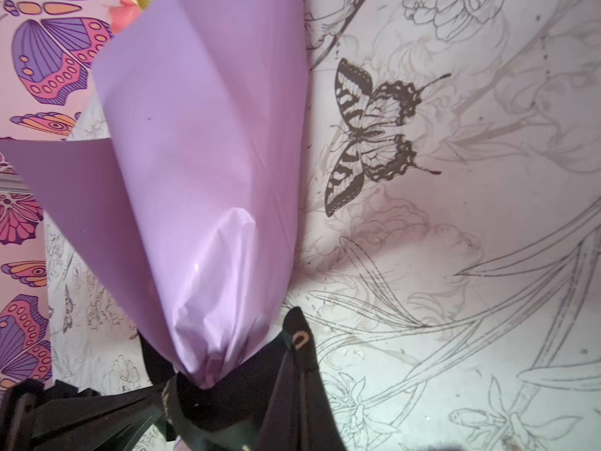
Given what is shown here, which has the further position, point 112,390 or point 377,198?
point 112,390

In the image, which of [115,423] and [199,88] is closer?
[199,88]

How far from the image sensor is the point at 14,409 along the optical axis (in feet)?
0.59

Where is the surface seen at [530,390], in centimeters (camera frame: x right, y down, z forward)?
(9.7, 6.5, 11.0)

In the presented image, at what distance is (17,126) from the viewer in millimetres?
480

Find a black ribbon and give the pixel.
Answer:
[216, 403]

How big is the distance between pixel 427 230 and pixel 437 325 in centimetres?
4.5

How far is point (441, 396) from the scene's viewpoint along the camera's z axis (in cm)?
12.9

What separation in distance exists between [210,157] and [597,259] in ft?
0.57

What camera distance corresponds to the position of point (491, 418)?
11.8 cm

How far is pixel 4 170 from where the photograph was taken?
57.3cm

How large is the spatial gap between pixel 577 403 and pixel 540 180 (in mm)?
84

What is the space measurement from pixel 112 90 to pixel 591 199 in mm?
254

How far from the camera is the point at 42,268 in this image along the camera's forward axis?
61.2 cm

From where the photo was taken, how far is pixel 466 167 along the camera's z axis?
122mm

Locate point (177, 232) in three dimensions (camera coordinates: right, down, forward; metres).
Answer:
(-0.070, 0.004, 0.144)

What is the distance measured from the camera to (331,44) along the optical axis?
0.534 feet

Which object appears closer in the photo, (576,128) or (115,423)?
(576,128)
